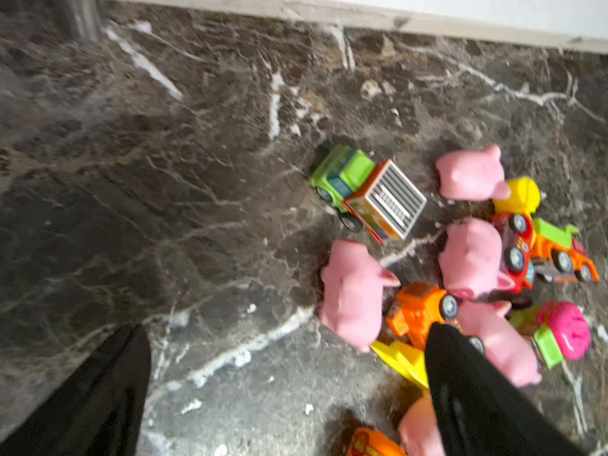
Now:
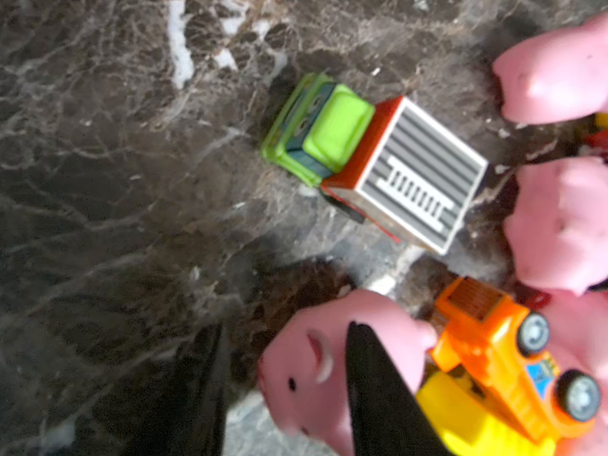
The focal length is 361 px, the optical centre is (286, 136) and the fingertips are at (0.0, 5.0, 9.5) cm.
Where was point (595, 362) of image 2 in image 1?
[483, 336]
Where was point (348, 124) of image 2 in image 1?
[362, 168]
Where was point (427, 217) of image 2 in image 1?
[397, 218]
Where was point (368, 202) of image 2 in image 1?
[369, 205]
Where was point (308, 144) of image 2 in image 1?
[342, 174]
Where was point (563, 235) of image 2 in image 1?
[467, 256]
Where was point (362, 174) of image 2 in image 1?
[368, 190]
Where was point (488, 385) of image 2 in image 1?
[422, 333]
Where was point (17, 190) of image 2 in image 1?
[185, 173]
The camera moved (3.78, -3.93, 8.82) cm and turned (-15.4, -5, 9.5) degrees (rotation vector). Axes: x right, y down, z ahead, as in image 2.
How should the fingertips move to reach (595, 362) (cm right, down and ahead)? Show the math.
Same point in image 1: (483, 336)
Lens distortion: small
Corrected for the turn = (483, 336) rotated by (15.4, 5, -9.5) degrees = (527, 196)
Shift in y = 196 - 362 = -166 px
Pixels from centre = 196 - 136 = 60 px
Depth = (focal length × move down - pixels from centre × move ahead) / shift = (361 × (-3.93) - 60 × 8.82) / (-166) = (-1418.73 - 529.2) / (-166) = -1947.93 / (-166) = 11.7 cm
Right of the camera ≈ 10.1 cm
Down from the camera ≈ 6.9 cm
From the fingertips = (right, down, depth) - fingertips = (10.1, 6.9, 11.7) - (0.0, 5.0, 9.5) = (10.1, 1.9, 2.2) cm
Between the fingers? no
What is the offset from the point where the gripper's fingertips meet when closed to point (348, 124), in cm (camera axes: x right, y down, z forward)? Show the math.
Same point in image 1: (362, 168)
Lens distortion: small, but non-square pixels can throw off triangulation
Depth by eye ≈ 9.2 cm
Right of the camera = (x - centre x) × depth / focal length = (348 - 286) × 9.2 / 361 = 1.6 cm
Down from the camera = (y - centre y) × depth / focal length = (124 - 136) × 9.2 / 361 = -0.3 cm
From the fingertips = (right, down, depth) - fingertips = (1.6, -0.3, 9.2) - (0.0, 5.0, 9.5) = (1.6, -5.3, -0.3) cm
Between the fingers? no
